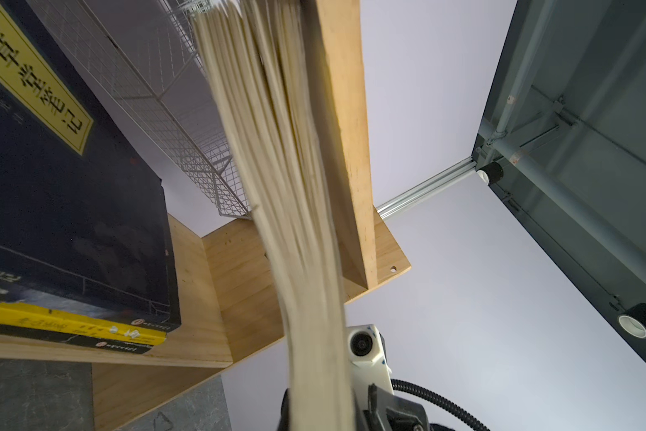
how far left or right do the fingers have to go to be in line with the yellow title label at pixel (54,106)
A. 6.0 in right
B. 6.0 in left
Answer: B
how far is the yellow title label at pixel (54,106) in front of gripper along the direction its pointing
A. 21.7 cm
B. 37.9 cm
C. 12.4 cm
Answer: C
